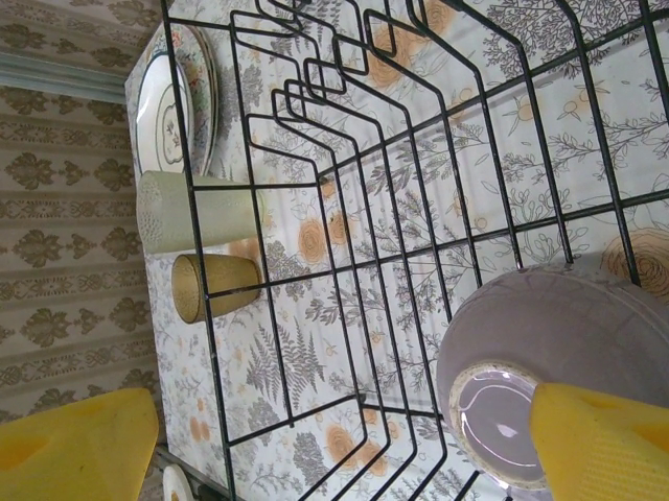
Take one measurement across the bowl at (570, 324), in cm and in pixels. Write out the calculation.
Actual size ≈ 10.2 cm
Edge pixels: (456, 439), (645, 292)
Size in the image = √((645 - 456)² + (439 - 292)²) = 239 px
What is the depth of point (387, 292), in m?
0.324
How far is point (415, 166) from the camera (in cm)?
29.5
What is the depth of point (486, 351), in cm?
17.1
